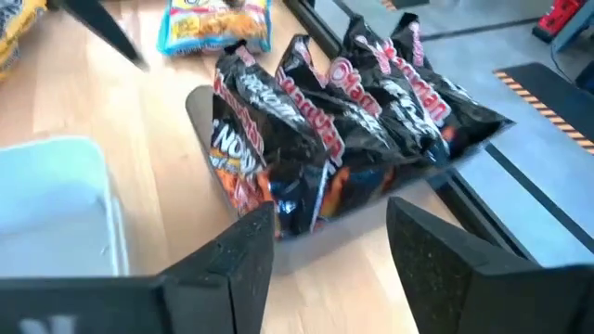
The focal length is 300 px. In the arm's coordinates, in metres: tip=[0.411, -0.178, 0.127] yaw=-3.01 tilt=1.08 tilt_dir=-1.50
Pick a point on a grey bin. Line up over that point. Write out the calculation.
Grey bin: pixel (200, 106)
Where the gripper would land: (289, 318)
Offset right in the picture ≈ -0.099 m
Offset up in the picture ≈ 0.200 m
Picture right, in the arm's axes = (cos(yaw), sin(yaw)) = (cos(-3.01), sin(-3.01)) = (-0.991, -0.131)
Picture up, in the arm's axes = (-sin(yaw), cos(yaw)) = (0.131, -0.991)
Move = offset right * picture right + offset up * picture up = -0.099 * (-0.991, -0.131) + 0.200 * (0.131, -0.991) = (0.124, -0.185) m
New position = tip + move = (0.411, -0.178) + (0.124, -0.185) = (0.535, -0.363) m
Length of the move = sqrt(0.124^2 + (-0.185)^2) = 0.223 m
Lined up before the move (within 0.02 m)? 0.223 >= 0.02, so no
